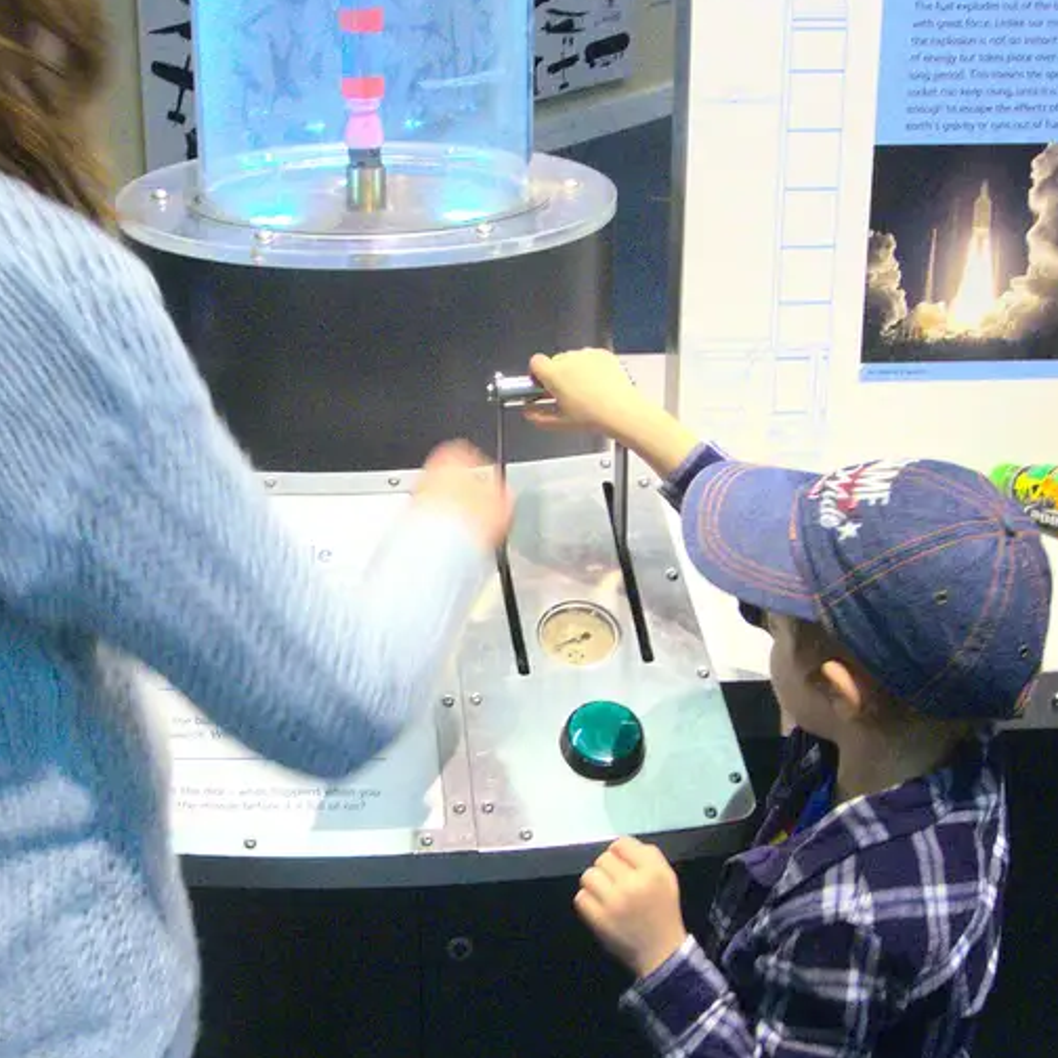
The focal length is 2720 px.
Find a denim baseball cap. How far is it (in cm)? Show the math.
Pixel: (886, 572)
Endpoints: (687, 488), (1044, 639)
Size in pixels = sqrt((1044 - 687)^2 + (639 - 488)^2) = 388 px
True size: about 23.7 cm
Depth = focal length * true size / size in pixels = 2720 * 23.7 / 388 = 166.1 cm
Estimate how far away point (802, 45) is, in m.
2.139
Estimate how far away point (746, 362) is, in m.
2.249
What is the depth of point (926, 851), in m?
1.685
